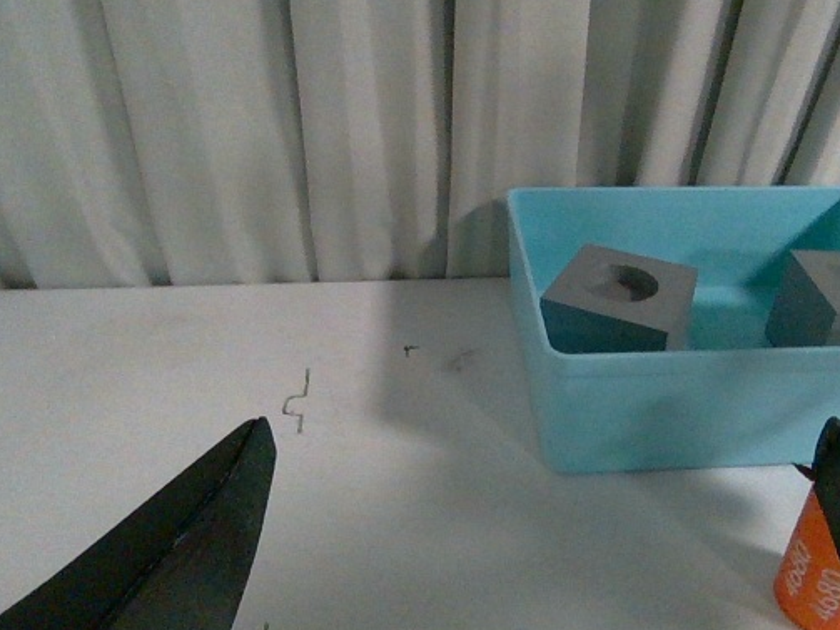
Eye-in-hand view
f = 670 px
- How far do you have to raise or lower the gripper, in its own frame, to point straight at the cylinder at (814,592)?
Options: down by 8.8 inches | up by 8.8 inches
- down by 8.8 inches
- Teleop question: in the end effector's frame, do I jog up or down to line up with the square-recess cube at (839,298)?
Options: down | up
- down
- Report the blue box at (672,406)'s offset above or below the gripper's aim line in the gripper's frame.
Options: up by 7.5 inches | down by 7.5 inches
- down by 7.5 inches
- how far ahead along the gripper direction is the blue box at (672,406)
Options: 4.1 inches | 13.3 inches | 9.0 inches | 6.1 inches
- 9.0 inches
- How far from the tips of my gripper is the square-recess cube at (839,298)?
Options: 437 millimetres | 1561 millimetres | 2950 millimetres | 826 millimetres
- 437 millimetres
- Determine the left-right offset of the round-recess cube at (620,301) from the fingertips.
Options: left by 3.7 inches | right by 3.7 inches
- right by 3.7 inches
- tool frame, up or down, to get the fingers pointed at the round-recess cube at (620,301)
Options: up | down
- down
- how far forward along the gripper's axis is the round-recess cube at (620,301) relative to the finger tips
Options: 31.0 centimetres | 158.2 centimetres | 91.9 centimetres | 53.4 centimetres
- 31.0 centimetres
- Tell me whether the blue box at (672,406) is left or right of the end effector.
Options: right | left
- right
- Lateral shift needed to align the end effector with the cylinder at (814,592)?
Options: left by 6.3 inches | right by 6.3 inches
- right by 6.3 inches
